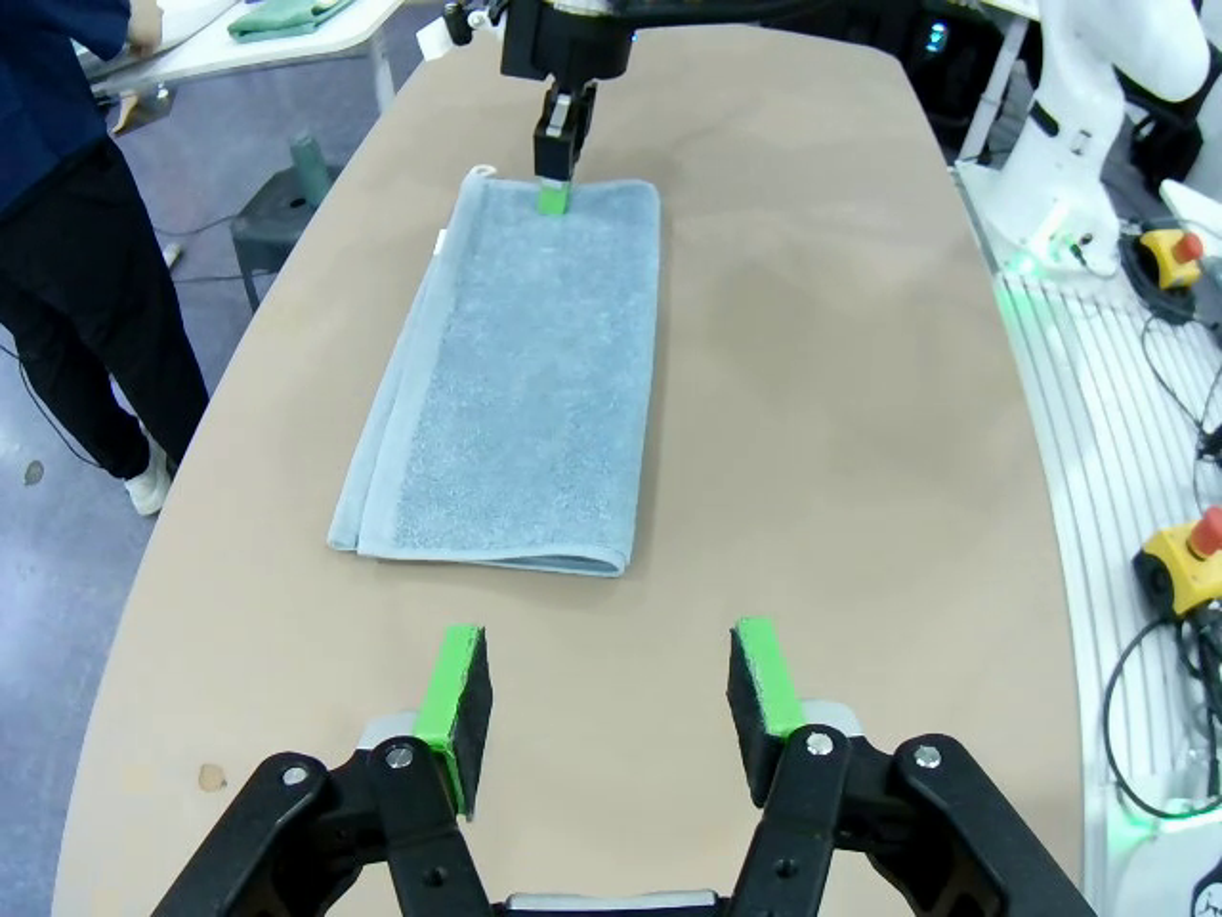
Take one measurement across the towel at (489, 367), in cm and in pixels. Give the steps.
Physical span: about 18.0 cm
Edges: (391, 356), (649, 385)
Span in the image = sqrt((649 - 391)^2 + (385 - 356)^2) = 260 px
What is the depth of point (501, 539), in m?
0.395
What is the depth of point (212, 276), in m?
1.796
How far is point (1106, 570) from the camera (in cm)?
53.5
